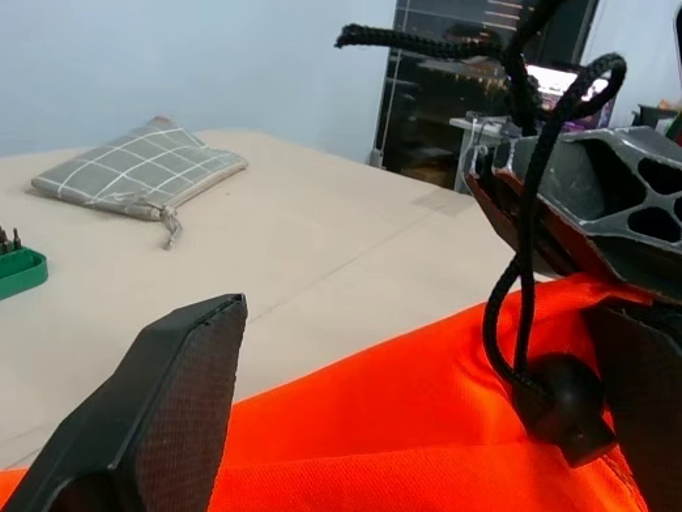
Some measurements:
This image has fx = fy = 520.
Between the surface at (562, 325) and the surface at (79, 231), the distance is 16in.
Between the surface at (204, 508) and the surface at (499, 374), the distance is 2in.
Between the surface at (406, 427) and the surface at (493, 209), the distance is 2in.
The z-distance from the camera to the surface at (204, 508) is 3in.
Of the surface at (562, 325) and the surface at (79, 231), the shallower in depth is the surface at (562, 325).
